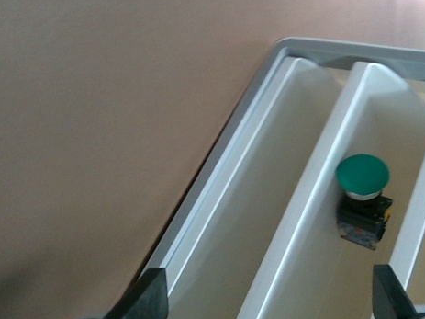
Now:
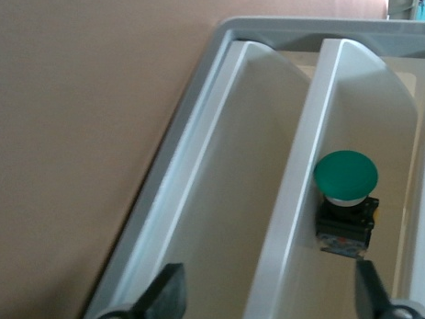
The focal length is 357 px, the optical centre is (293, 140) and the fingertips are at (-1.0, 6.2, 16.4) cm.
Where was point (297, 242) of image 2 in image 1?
[314, 229]
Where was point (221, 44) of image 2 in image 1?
[276, 59]
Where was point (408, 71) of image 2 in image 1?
out of view
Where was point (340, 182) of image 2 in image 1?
[356, 180]
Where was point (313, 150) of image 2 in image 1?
[331, 153]
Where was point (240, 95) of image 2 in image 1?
[287, 100]
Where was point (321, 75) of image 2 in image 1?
[347, 92]
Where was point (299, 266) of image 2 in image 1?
[318, 250]
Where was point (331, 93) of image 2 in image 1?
[358, 106]
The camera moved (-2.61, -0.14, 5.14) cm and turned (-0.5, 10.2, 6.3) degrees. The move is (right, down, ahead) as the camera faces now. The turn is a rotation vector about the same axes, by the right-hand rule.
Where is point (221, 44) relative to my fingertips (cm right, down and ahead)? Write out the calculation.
In image 1: (276, 59)
Lens distortion: small
Corrected for the turn = (276, 59) rotated by (0.5, -10.2, -6.3) degrees = (202, 59)
Shift in x = 202 - 221 = -19 px
Pixels from centre = 202 - 293 = -91 px
Depth = (focal length * move right - pixels from centre * move ahead) / shift = (357 * (-2.61) - (-91) * 5.14) / (-19) = (-931.77 - (-467.74)) / (-19) = -464.03 / (-19) = 24.4 cm
Right of the camera = (x - centre x) * depth / focal length = (221 - 293) * 24.4 / 357 = -4.9 cm
Down from the camera = (y - centre y) * depth / focal length = (44 - 140) * 24.4 / 357 = -6.6 cm
From the fingertips = (right, down, depth) - fingertips = (-4.9, -6.6, 24.4) - (-1.0, 6.2, 16.4) = (-3.9, -12.8, 8.0) cm
Would closing now pinch that exact spot? no
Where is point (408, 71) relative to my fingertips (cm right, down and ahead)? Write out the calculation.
In image 1: out of view, so can't triangulate
Depth ~ 23.1 cm
Right of the camera = (x - centre x) * depth / focal length = (408 - 293) * 23.1 / 357 = 7.4 cm
Down from the camera = (y - centre y) * depth / focal length = (71 - 140) * 23.1 / 357 = -4.5 cm
From the fingertips = (right, down, depth) - fingertips = (7.4, -4.5, 23.1) - (-1.0, 6.2, 16.4) = (8.4, -10.7, 6.7) cm
Would closing now pinch that exact spot? no
